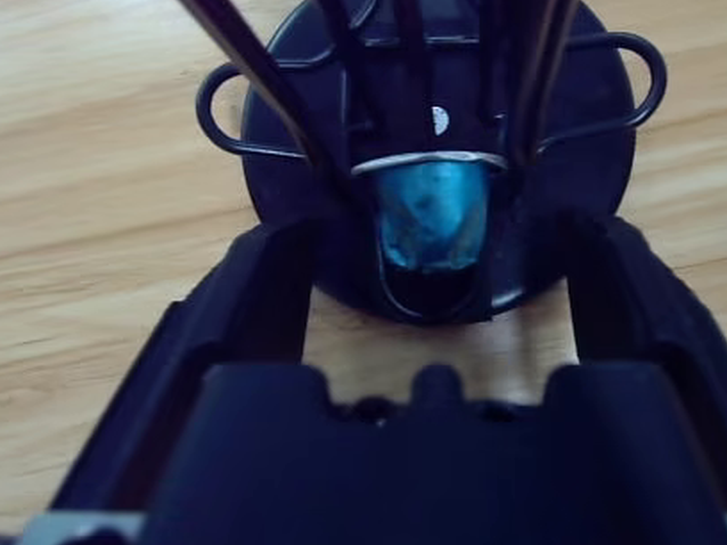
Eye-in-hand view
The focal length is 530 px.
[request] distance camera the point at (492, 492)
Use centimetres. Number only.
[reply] 4.8
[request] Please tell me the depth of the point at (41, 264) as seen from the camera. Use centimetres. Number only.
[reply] 17.3
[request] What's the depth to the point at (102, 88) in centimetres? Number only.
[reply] 17.6
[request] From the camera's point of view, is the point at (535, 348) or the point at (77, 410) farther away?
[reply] point at (77, 410)
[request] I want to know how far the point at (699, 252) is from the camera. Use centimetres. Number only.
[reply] 13.4
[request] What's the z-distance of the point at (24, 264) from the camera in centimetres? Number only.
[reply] 17.4
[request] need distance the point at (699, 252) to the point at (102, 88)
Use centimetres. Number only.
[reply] 18.6
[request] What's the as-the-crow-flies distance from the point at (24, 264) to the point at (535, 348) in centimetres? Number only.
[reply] 15.4
